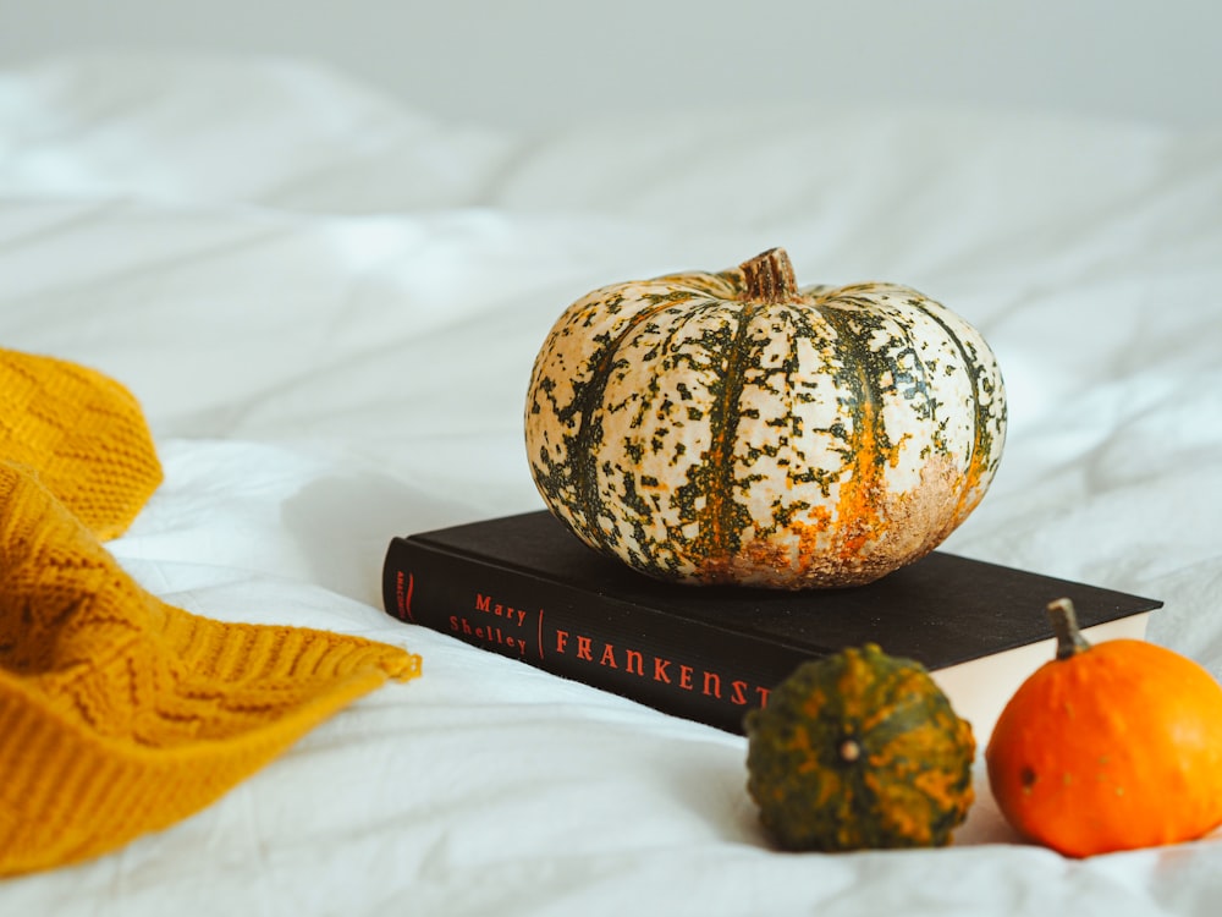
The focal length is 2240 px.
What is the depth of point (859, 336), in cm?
70.3
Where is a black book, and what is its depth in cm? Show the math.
Location: (731, 626)
Edge pixels: (383, 596), (1140, 632)
Apparent span = sqrt((1140 - 383)^2 + (632 - 596)^2) = 758 px
True span: about 24.2 cm
Depth = focal length * true span / apparent span = 2240 * 24.2 / 758 = 71.5 cm
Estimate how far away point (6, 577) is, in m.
0.64
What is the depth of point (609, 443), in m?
0.70
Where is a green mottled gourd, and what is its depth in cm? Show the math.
Location: (764, 426)
Edge pixels: (526, 422), (1002, 429)
Apparent span = sqrt((1002 - 526)^2 + (429 - 422)^2) = 476 px
True span: about 14.9 cm
Depth = focal length * true span / apparent span = 2240 * 14.9 / 476 = 70.1 cm
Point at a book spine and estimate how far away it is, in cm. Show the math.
Location: (584, 633)
Edge pixels: (383, 575), (771, 688)
Apparent span = sqrt((771 - 383)^2 + (688 - 575)^2) = 404 px
True span: about 13.1 cm
Depth = focal length * true span / apparent span = 2240 * 13.1 / 404 = 72.6 cm
